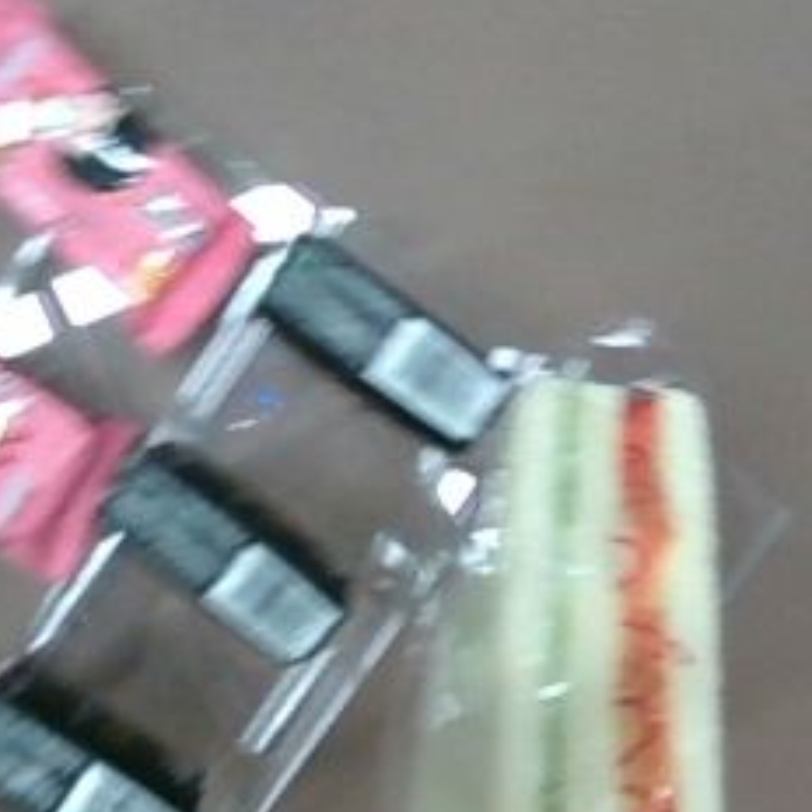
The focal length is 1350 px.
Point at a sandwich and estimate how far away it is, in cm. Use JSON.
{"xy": [561, 806], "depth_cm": 28.2}
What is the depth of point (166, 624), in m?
0.515
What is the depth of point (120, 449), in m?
0.463
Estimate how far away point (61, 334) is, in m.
0.498
